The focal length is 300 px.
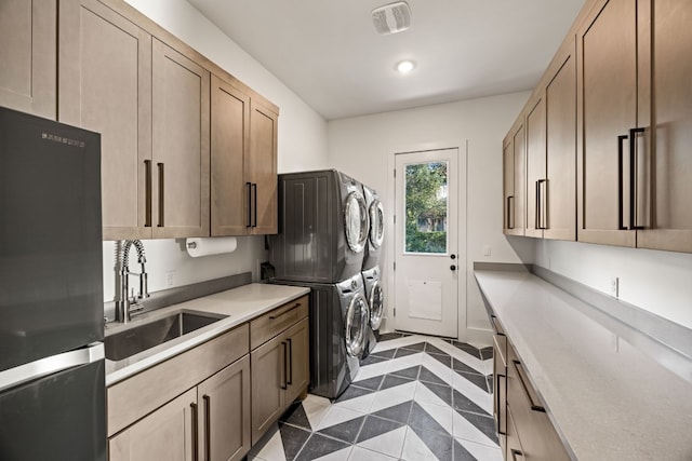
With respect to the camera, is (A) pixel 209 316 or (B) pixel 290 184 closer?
(A) pixel 209 316

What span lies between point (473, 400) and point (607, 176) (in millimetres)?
1990

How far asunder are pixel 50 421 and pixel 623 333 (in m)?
2.24

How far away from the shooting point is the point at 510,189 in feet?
9.49

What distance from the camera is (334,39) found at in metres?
2.40

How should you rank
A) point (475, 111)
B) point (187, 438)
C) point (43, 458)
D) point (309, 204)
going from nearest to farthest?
point (43, 458) < point (187, 438) < point (309, 204) < point (475, 111)

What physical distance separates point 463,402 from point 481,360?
87 cm

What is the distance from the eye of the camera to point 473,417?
2.16 meters

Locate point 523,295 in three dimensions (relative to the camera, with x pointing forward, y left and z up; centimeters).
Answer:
(223, -133, -48)

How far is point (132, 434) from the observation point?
3.57ft

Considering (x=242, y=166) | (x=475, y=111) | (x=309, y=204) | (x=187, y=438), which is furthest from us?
(x=475, y=111)

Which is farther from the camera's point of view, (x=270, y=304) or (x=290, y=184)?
(x=290, y=184)

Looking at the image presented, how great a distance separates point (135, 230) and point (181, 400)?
0.77 meters

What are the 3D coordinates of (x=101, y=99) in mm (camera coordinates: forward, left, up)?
(1204, 986, 527)

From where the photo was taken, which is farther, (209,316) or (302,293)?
(302,293)

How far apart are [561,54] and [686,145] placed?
3.54 ft

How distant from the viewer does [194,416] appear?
1.36m

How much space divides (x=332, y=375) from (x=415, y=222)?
212cm

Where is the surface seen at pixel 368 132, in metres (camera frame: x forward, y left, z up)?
(3.97, -0.29, 1.31)

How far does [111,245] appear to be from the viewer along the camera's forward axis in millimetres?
1547

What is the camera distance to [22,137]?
75cm

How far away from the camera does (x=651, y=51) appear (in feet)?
2.93

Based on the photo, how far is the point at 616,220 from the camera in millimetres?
1059
